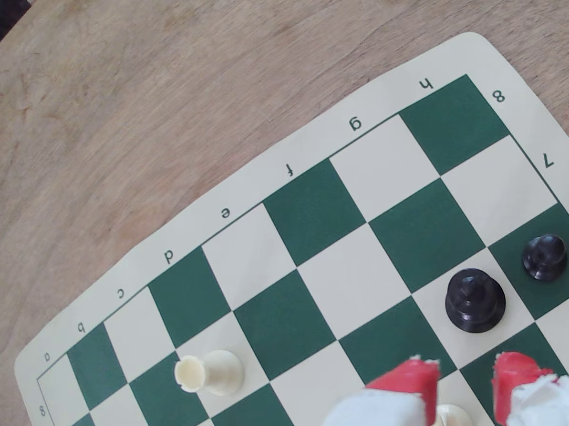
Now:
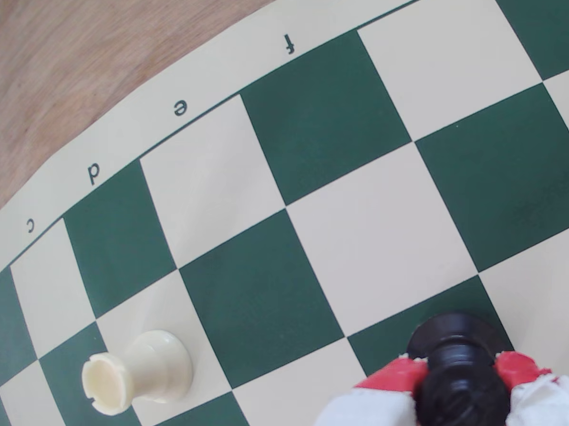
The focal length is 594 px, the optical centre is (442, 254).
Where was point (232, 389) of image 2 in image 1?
[270, 381]
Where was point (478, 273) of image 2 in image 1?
[411, 294]
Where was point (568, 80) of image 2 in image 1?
[456, 173]
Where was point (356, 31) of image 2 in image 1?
[329, 159]
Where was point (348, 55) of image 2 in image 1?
[325, 174]
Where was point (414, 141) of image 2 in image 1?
[367, 222]
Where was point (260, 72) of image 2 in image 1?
[274, 189]
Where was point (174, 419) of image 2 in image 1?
[231, 407]
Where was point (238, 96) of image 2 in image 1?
[262, 204]
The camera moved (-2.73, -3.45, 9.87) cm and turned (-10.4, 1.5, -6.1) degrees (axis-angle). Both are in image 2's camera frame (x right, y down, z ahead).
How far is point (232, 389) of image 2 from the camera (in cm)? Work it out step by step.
Match in image 1: (270, 381)
Lens distortion: too large to triangulate
Depth: about 14.9 cm
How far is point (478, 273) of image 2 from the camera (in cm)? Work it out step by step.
Match in image 1: (411, 294)
Lens distortion: small
With the camera's turn undone = (411, 294) rotated by (10.4, -1.5, 6.1) degrees = (397, 182)
Parallax in y = 182 - 273 = -91 px
Pixels from centre = 182 - 254 = -72 px
Depth = (focal length * move down - pixels from centre * move ahead) / parallax = (594 * (-3.45) - (-72) * 9.87) / (-91) = (-2049.3 - (-710.64)) / (-91) = -1338.66 / (-91) = 14.7 cm
